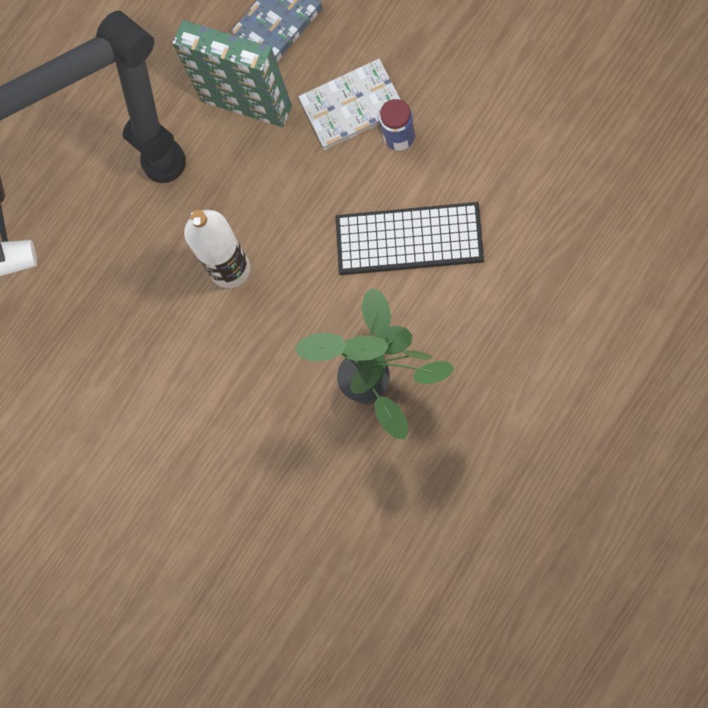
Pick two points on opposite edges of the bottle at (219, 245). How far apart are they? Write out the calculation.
Actual size ≈ 8.5 cm
Edges: (199, 259), (235, 235)
Apparent size = √((235 − 199)² + (259 − 235)²) = 43 px
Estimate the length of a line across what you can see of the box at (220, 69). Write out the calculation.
Actual size ≈ 23.5 cm
Edges: (178, 56), (286, 90)
Apparent size = √((286 − 178)² + (90 − 56)²) = 113 px
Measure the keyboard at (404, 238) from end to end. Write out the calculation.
Actual size ≈ 29.9 cm
Edges: (338, 245), (481, 232)
Apparent size = √((481 − 338)² + (245 − 232)²) = 144 px
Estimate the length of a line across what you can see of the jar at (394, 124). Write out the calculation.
Actual size ≈ 6.6 cm
Edges: (381, 127), (413, 122)
Apparent size = √((413 − 381)² + (127 − 122)²) = 32 px
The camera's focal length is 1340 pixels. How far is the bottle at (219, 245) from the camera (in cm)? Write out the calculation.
Depth = focal length × actual size / apparent size = 1340 × 8.5 / 43 = 264.9 cm
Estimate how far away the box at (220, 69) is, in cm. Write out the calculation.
Depth = focal length × actual size / apparent size = 1340 × 23.5 / 113 = 278.7 cm
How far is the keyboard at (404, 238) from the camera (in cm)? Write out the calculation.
Depth = focal length × actual size / apparent size = 1340 × 29.9 / 144 = 278.2 cm
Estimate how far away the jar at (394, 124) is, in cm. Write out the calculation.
Depth = focal length × actual size / apparent size = 1340 × 6.6 / 32 = 276.4 cm
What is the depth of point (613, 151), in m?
2.800
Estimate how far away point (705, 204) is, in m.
2.750
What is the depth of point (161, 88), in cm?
294.6
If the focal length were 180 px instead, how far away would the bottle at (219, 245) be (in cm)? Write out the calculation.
Depth = focal length × actual size / apparent size = 180 × 8.5 / 43 = 35.6 cm
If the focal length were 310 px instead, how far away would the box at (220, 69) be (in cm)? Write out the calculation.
Depth = focal length × actual size / apparent size = 310 × 23.5 / 113 = 64.5 cm
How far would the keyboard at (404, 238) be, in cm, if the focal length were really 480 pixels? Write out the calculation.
Depth = focal length × actual size / apparent size = 480 × 29.9 / 144 = 99.7 cm
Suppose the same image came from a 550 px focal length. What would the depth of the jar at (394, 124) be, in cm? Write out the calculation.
Depth = focal length × actual size / apparent size = 550 × 6.6 / 32 = 113.4 cm
